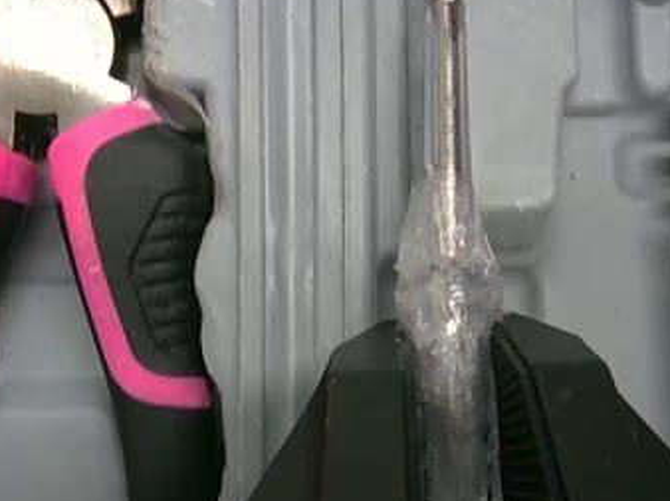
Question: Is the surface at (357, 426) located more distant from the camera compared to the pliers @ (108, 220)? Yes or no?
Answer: No.

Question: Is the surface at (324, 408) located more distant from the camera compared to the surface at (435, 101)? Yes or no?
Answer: No.

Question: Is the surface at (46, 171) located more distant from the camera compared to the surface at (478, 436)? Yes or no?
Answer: Yes.

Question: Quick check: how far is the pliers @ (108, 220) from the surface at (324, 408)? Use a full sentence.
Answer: The estimated distance from the surface at (324, 408) to the pliers @ (108, 220) is 5.1cm.

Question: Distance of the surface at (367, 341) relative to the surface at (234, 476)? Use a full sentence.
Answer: The surface at (234, 476) and the surface at (367, 341) are 3.0cm apart.

